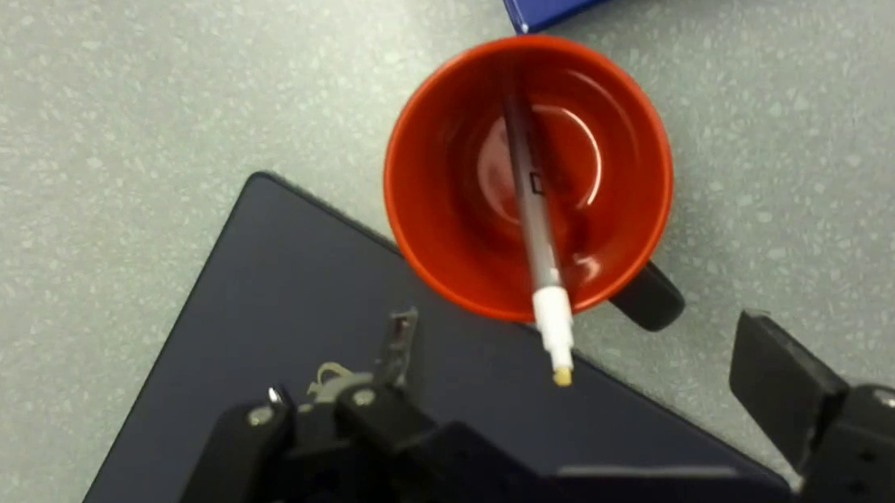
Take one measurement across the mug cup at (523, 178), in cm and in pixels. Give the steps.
Real span ≈ 8.7 cm
Endpoints: (385, 209), (669, 146)
Apparent span = √((669 − 385)² + (209 − 146)²) = 291 px
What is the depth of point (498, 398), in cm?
27.7
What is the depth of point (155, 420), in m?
0.302
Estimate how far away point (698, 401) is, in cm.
27.1
